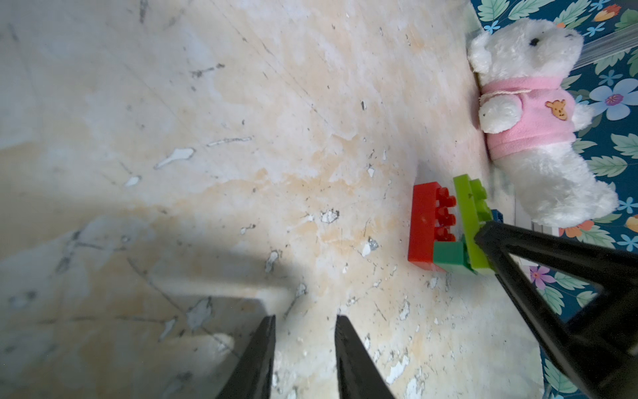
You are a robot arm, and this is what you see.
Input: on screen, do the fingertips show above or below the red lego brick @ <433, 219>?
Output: Below.
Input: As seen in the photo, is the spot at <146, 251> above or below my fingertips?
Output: Above.
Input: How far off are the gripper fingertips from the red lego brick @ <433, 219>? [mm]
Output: 130 millimeters.
